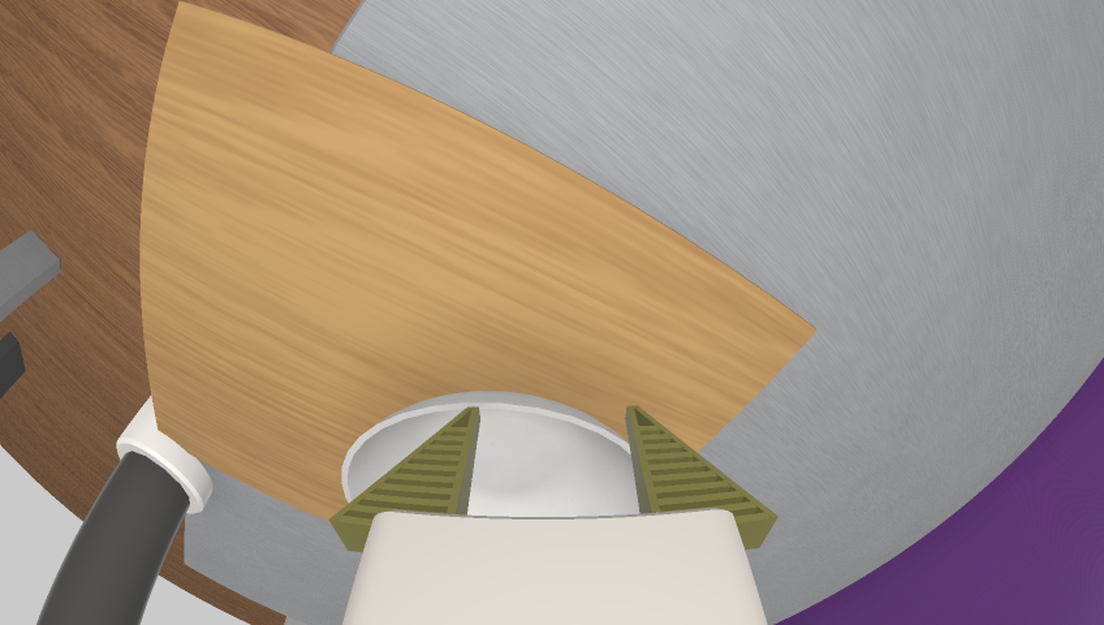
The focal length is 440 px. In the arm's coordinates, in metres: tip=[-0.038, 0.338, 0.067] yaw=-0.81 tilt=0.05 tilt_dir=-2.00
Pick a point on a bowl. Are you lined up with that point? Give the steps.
Bowl: pixel (510, 456)
Spot straight below the gripper: (552, 412)
Gap right in the picture ~ -0.022 m
Gap up in the picture ~ -0.069 m
Picture right, in the arm's axes = (cos(yaw), sin(yaw)) = (cos(-0.81), sin(-0.81)) = (0.689, -0.724)
Picture up, in the arm's axes = (-sin(yaw), cos(yaw)) = (0.724, 0.689)
Move = gap right * picture right + gap up * picture up = -0.022 * (0.689, -0.724) + (-0.069) * (0.724, 0.689) = (-0.065, -0.032) m
New position = tip + move = (-0.038, 0.338) + (-0.065, -0.032) = (-0.103, 0.306) m
Length of the move = sqrt((-0.065)**2 + (-0.032)**2) = 0.072 m
Lined up (within 0.02 m)? 0.072 >= 0.02, so no
